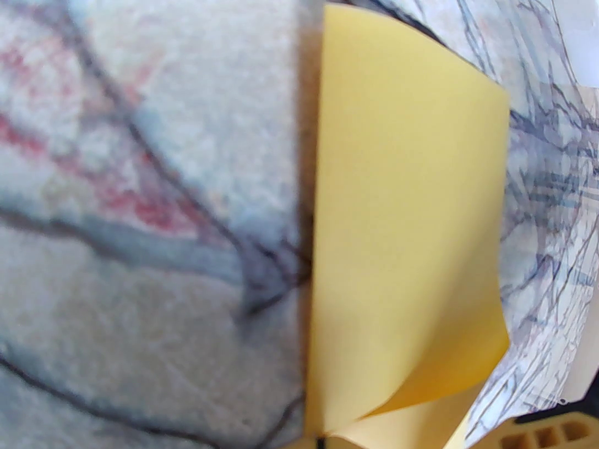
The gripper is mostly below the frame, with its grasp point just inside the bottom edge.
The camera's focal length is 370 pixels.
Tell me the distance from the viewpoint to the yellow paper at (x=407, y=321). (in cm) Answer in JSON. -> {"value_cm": 10.1}
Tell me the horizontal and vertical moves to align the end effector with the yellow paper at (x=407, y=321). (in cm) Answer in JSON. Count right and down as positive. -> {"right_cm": 3.1, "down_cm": -2.4}
